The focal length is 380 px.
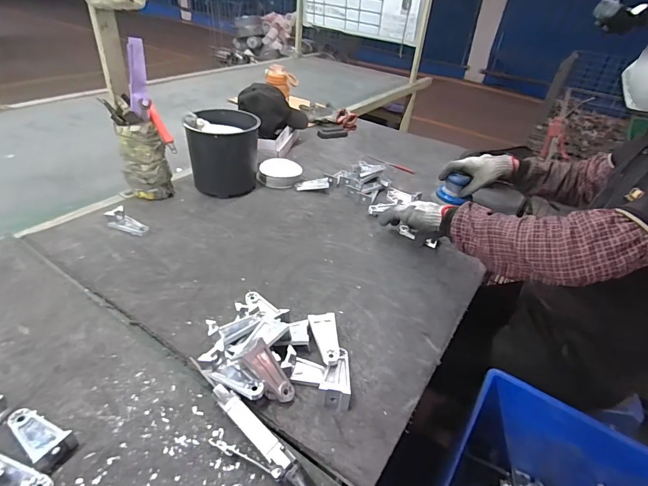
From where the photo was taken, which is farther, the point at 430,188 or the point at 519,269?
the point at 430,188

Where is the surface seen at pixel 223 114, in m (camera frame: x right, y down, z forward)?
(-0.263, -0.336, 1.001)

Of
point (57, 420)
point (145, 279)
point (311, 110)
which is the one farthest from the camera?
point (311, 110)

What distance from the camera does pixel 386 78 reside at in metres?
2.088

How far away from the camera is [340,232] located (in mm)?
911

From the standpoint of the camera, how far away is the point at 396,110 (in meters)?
2.578

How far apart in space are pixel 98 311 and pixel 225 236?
28.8 centimetres

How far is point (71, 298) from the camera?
655mm

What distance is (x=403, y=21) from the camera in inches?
79.99

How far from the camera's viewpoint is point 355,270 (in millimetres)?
797

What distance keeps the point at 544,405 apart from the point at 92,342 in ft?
2.914

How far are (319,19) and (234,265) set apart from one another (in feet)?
7.018

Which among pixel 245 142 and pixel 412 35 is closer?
pixel 245 142

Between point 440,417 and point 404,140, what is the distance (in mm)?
976

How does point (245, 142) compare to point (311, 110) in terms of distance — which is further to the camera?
point (311, 110)

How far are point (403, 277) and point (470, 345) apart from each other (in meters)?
0.463

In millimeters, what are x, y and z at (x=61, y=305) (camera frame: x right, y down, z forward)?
(-439, 105, 641)

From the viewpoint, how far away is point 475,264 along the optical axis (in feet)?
2.701

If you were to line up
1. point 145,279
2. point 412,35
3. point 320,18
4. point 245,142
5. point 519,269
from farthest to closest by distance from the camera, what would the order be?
point 320,18, point 412,35, point 245,142, point 145,279, point 519,269

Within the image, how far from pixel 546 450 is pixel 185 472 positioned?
80.1cm

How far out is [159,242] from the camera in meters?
0.804

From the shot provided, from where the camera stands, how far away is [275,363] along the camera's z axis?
0.543 metres

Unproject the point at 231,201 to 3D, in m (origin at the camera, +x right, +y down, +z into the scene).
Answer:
(-0.235, -0.105, 0.970)
